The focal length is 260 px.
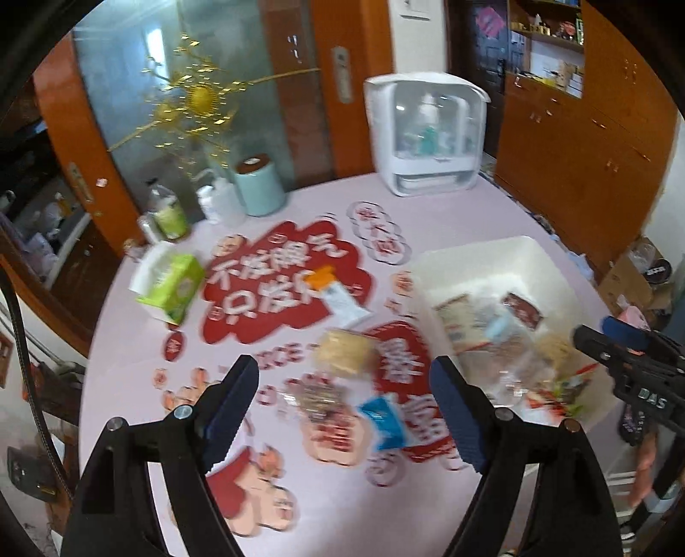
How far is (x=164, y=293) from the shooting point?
411 millimetres

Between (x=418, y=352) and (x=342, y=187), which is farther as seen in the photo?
(x=342, y=187)

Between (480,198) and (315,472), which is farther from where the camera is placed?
(480,198)

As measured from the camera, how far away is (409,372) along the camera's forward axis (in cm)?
35.1

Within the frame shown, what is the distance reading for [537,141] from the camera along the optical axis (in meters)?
1.310

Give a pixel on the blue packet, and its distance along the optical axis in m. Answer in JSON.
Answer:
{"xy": [383, 422], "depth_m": 0.290}

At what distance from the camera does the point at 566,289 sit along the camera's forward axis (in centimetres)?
29.9

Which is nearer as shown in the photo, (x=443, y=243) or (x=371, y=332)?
(x=371, y=332)

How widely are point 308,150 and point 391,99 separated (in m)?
0.309

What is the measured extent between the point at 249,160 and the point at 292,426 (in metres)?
0.575

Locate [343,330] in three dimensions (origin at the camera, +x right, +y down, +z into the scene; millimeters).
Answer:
(4, 57, 372)

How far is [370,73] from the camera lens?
0.497 m

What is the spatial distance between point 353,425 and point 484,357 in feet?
0.609

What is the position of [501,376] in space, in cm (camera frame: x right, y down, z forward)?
(18.3, 9.8, 24.9)

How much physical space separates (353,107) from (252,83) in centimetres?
26.9

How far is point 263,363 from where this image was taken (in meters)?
0.382

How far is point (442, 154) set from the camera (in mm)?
527

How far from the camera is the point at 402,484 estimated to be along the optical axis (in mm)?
254
